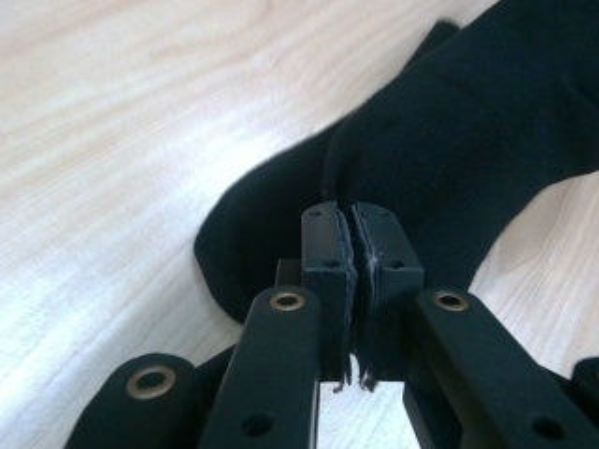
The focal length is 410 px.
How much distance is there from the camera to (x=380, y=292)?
77mm

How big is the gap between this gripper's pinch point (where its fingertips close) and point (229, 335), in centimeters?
8.0

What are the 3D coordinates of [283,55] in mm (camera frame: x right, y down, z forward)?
(-10, -107, 257)

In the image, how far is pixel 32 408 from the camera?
0.469ft

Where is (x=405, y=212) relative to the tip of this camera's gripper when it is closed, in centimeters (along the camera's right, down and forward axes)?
(1.9, -1.1, 0.4)

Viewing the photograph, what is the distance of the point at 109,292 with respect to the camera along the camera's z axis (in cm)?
16.7

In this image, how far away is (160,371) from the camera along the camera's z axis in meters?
0.06

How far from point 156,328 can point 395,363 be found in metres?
0.11

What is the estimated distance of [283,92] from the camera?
24.2 centimetres

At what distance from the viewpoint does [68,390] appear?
148 mm

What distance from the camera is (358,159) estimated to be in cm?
11.9

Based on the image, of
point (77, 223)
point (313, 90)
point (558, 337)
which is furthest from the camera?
point (313, 90)

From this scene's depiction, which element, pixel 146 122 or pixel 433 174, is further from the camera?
pixel 146 122

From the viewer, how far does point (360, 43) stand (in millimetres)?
280

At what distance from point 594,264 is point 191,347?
229 millimetres

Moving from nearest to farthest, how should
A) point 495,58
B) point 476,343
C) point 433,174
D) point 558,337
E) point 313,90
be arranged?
1. point 476,343
2. point 433,174
3. point 495,58
4. point 558,337
5. point 313,90

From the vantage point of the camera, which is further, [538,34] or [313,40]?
[313,40]

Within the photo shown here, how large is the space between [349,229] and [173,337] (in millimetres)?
101

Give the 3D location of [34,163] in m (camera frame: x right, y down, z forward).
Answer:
(-0.121, -0.028, 0.186)

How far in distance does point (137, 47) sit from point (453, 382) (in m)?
0.24

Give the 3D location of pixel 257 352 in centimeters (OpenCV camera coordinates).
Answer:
(-0.6, 1.9, 6.0)

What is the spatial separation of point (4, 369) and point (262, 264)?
102 millimetres

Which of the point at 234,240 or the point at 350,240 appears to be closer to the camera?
the point at 350,240

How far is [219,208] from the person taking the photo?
0.19 m

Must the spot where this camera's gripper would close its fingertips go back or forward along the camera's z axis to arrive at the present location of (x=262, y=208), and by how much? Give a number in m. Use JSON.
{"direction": "forward", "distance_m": 0.076}

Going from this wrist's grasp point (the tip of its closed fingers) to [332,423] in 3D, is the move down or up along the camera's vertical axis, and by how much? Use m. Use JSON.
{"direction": "down", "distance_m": 0.072}

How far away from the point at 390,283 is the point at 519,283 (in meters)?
0.17
